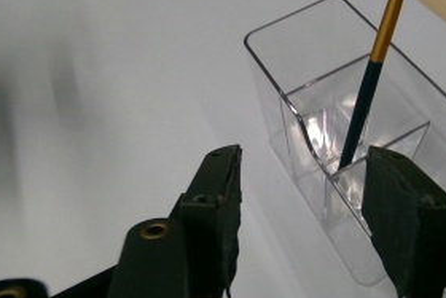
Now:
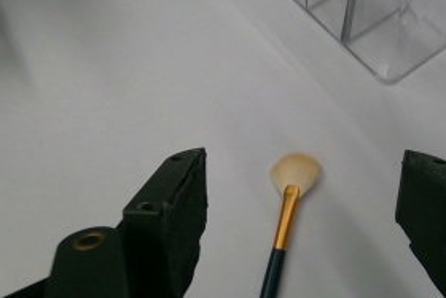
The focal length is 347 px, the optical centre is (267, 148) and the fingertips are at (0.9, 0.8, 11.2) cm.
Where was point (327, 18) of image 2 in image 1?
[310, 196]
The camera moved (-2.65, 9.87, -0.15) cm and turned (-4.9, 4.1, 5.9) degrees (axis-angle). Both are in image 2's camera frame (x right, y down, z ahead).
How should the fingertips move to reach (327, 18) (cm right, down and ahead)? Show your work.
Same point in image 1: (310, 196)
Lens distortion: small
Without the rotation = (310, 196) rotated by (4.9, -4.1, -5.9) degrees = (288, 163)
Shift in y = 163 − 18 = 145 px
Pixels from centre = 163 − 148 = 15 px
Depth = (focal length × move down − pixels from centre × move ahead) ÷ shift = (347 × 9.87 − 15 × (-0.15)) ÷ 145 = (3424.89 − (-2.25)) ÷ 145 = 3427.14 ÷ 145 = 23.6 cm
Right of the camera = (x − centre x) × depth ÷ focal length = (327 − 267) × 23.6 ÷ 347 = 4.1 cm
Down from the camera = (y − centre y) × depth ÷ focal length = (18 − 148) × 23.6 ÷ 347 = -8.8 cm
Offset = (right, down, depth) − fingertips = (4.1, -8.8, 23.6) − (0.9, 0.8, 11.2) = (3.2, -9.6, 12.4) cm
Is that point where the fingertips would close? no
